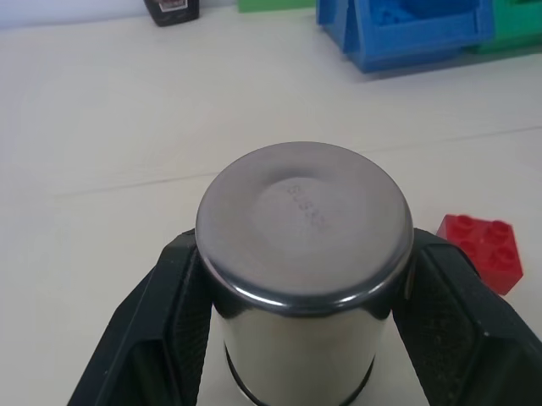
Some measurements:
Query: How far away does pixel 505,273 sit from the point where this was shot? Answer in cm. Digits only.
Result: 14.1
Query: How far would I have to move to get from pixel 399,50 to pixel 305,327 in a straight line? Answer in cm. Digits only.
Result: 29.2
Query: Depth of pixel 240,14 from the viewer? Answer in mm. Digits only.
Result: 464
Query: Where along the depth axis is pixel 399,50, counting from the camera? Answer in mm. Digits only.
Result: 285
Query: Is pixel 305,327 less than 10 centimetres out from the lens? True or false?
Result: True.
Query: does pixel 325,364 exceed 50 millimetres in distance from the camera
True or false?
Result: True.
